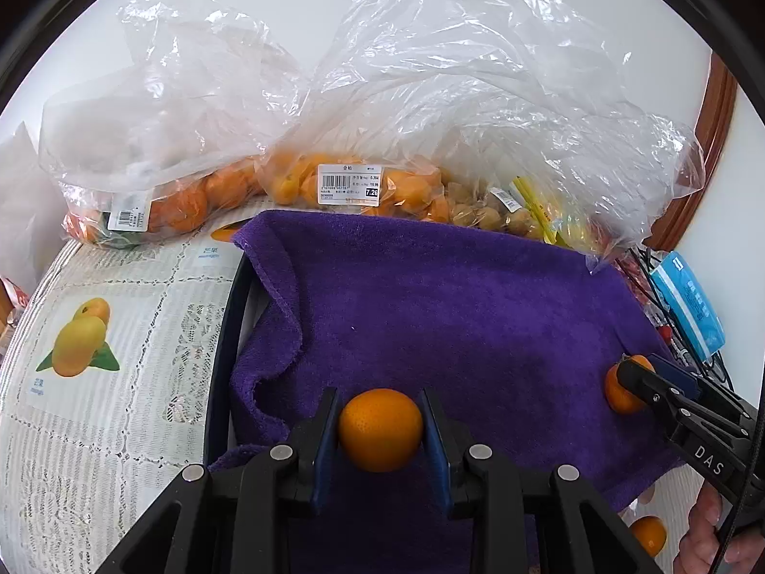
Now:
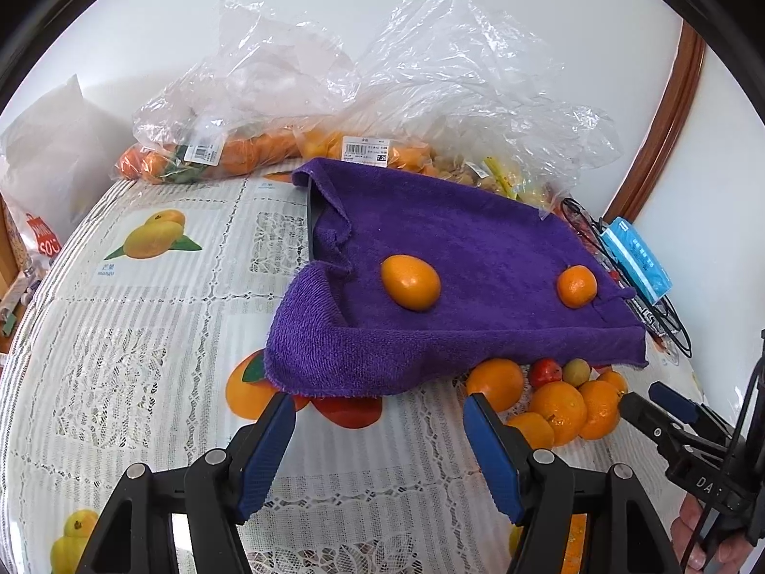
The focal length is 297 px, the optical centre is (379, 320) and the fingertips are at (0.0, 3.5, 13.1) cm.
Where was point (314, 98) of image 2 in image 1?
[255, 119]
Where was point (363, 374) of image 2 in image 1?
out of view
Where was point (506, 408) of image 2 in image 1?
out of view
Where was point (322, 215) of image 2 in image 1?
[265, 312]
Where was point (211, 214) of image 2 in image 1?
[138, 305]
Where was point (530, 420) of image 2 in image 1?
out of view
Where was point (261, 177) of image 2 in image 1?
[208, 236]
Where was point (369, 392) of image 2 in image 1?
out of view
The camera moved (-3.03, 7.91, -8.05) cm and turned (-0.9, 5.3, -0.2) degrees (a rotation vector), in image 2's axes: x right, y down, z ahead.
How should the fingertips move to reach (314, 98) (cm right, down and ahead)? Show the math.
In image 1: (255, 119)
Lens distortion: too large to triangulate
Depth ~ 18.8 cm
Right of the camera ~ -5.3 cm
Down from the camera ~ -18.0 cm
From the fingertips = (right, down, depth) - fingertips = (-5.3, -18.0, 18.8) - (0.0, 3.5, 13.1) = (-5.3, -21.5, 5.7) cm
Between the fingers? no
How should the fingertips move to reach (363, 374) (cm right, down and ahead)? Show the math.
In image 1: out of view, so can't triangulate
Depth ~ 13.8 cm
Right of the camera = (x - centre x) * depth / focal length = (363 - 379) * 13.8 / 297 = -0.7 cm
Down from the camera = (y - centre y) * depth / focal length = (374 - 320) * 13.8 / 297 = 2.5 cm
From the fingertips = (right, down, depth) - fingertips = (-0.7, 2.5, 13.8) - (0.0, 3.5, 13.1) = (-0.7, -1.0, 0.7) cm
Between the fingers? maybe
